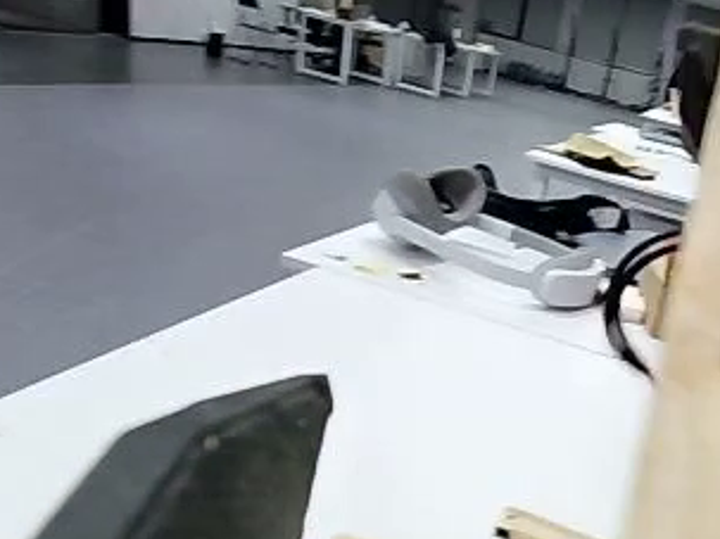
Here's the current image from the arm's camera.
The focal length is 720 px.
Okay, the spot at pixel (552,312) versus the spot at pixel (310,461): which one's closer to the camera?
spot at pixel (310,461)

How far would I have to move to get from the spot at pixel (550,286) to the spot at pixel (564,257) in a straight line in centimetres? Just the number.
4.9

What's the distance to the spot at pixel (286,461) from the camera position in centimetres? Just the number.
8.6

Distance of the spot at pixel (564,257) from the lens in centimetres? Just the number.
84.9

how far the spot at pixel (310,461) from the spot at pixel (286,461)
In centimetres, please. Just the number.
0.9

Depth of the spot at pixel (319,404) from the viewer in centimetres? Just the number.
9.8

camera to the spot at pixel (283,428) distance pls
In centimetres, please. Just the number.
8.7

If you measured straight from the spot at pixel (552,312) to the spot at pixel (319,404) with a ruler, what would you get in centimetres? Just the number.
78.9

